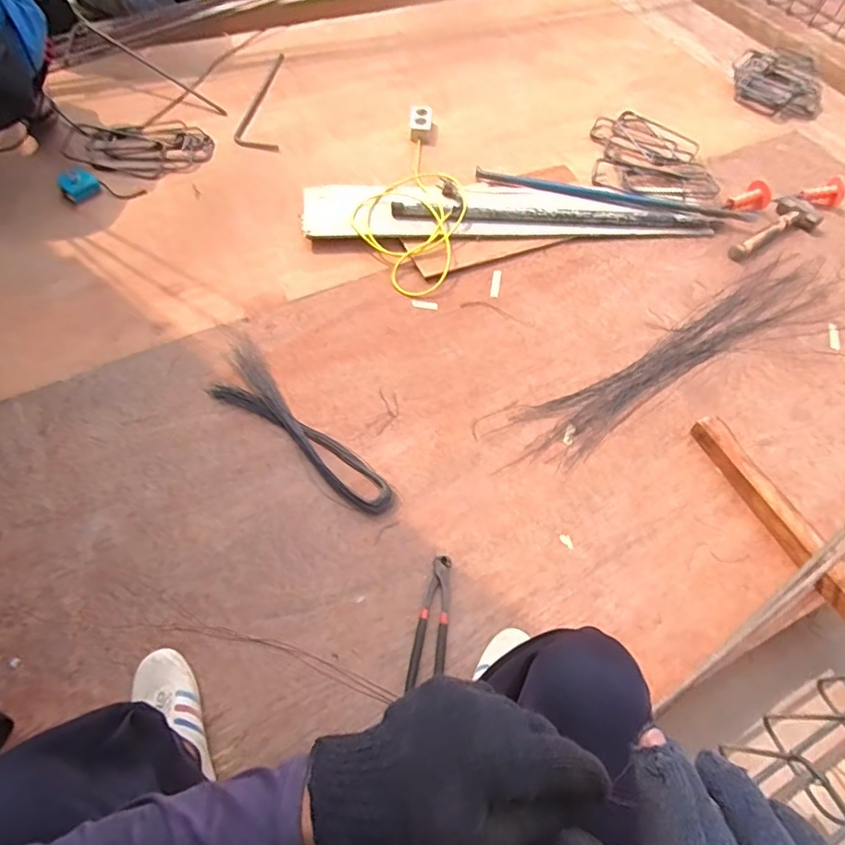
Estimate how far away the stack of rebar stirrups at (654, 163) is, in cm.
153.8
